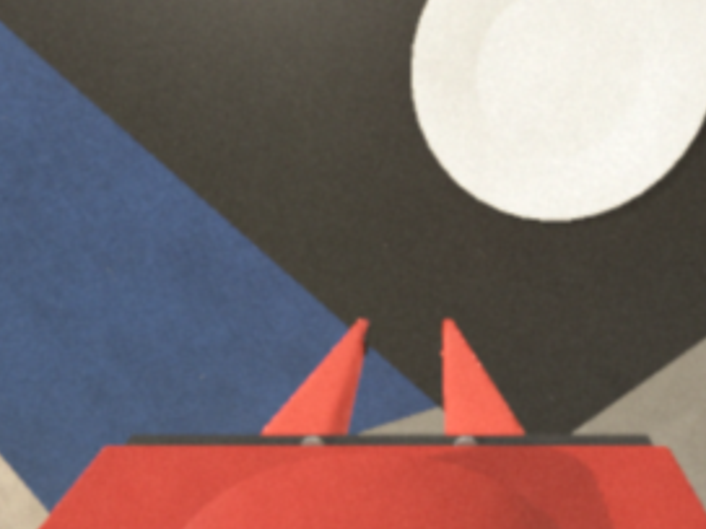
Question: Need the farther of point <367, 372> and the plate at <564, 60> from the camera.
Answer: point <367, 372>

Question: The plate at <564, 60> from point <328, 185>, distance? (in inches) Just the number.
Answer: 7.3

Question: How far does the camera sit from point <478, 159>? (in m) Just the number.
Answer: 0.347

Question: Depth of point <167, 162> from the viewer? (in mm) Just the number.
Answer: 424

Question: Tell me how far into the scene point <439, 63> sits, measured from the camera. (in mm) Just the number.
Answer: 331

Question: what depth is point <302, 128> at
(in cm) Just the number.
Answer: 38.6

